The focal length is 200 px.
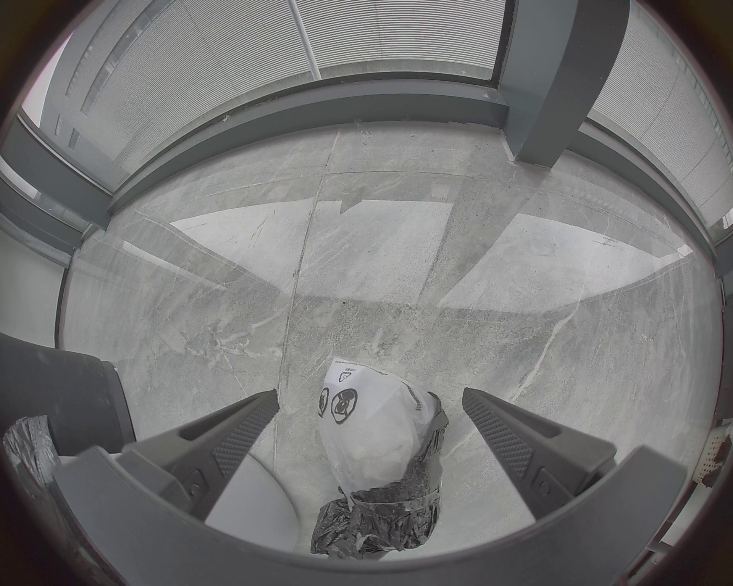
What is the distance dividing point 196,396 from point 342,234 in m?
0.45

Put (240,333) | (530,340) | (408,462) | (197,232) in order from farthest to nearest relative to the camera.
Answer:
(197,232) > (240,333) > (530,340) > (408,462)

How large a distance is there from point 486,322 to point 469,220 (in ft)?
0.57

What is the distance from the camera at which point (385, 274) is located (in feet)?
1.01

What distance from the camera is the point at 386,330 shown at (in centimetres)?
28.5

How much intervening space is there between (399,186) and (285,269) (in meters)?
0.26

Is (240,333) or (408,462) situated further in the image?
(240,333)

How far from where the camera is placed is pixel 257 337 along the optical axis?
31.7cm

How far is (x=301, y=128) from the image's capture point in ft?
1.49

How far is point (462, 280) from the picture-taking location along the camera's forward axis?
0.930ft

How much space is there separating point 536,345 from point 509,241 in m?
0.17

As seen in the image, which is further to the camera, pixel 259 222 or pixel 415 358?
pixel 259 222

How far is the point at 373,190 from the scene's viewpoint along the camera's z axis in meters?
0.35

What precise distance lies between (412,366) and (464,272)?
0.533 feet

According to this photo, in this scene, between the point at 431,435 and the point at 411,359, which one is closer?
the point at 431,435

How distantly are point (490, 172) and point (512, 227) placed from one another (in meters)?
0.14

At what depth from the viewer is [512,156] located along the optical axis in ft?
1.06

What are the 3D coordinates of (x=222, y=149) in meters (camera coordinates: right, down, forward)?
(-0.514, -0.516, 0.510)

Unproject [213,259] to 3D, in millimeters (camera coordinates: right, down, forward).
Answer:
(-351, -80, 384)

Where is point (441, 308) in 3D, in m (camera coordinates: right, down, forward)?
(0.112, 0.022, 0.279)

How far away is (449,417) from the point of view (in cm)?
23.8

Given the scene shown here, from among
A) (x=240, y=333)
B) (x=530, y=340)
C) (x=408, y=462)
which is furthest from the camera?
(x=240, y=333)

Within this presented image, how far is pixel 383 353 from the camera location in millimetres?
278
